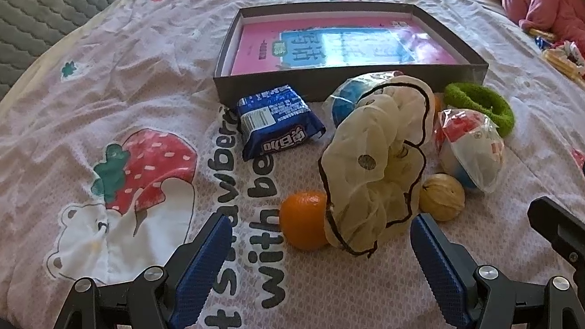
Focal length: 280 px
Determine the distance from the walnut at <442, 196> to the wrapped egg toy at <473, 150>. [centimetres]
roughly 3.9 centimetres
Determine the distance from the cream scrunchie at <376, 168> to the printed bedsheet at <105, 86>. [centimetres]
roughly 36.1 centimetres
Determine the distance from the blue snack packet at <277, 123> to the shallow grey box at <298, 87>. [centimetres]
roughly 6.3 centimetres
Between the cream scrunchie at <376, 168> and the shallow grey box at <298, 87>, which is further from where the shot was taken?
the shallow grey box
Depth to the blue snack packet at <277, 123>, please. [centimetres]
roughly 20.6 centimetres
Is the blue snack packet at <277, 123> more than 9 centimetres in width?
no
